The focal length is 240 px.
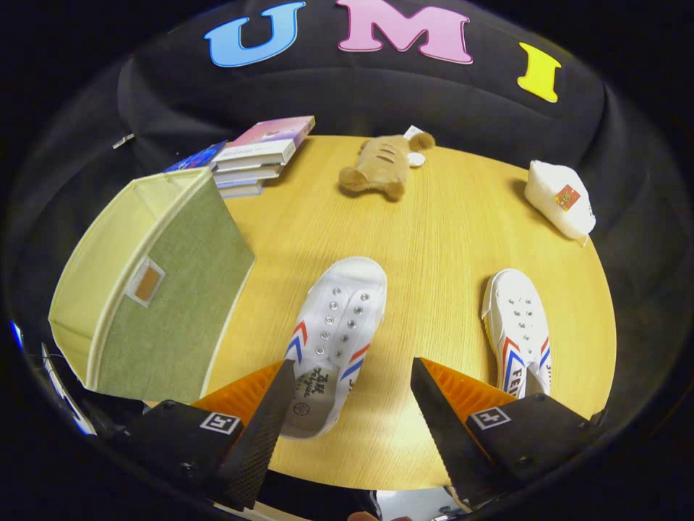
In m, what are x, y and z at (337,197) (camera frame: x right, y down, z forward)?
(-0.017, -0.134, 0.428)

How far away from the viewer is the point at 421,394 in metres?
0.110

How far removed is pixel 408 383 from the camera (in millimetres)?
221

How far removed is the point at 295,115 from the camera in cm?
60.8

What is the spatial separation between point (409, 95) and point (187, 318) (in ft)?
2.479

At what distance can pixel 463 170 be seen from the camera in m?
0.494

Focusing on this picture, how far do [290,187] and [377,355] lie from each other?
396mm

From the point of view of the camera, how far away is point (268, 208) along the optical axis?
417 millimetres

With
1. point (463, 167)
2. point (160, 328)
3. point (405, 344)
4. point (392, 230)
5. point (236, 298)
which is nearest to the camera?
point (160, 328)

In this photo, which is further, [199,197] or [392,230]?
[392,230]

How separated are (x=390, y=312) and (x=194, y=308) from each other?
0.228 meters

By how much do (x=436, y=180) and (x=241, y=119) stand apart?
700 millimetres

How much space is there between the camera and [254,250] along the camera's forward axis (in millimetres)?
355

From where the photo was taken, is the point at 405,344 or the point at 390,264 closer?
the point at 405,344

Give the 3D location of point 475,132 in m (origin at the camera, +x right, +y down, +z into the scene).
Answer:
(0.389, -0.461, 0.551)

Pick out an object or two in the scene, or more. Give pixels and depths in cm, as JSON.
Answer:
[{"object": "brown plush toy", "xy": [383, 166], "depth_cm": 38.8}, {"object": "round wooden table", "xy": [449, 239], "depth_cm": 35.3}]

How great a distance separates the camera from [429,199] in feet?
1.378

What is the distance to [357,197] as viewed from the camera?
0.428 m
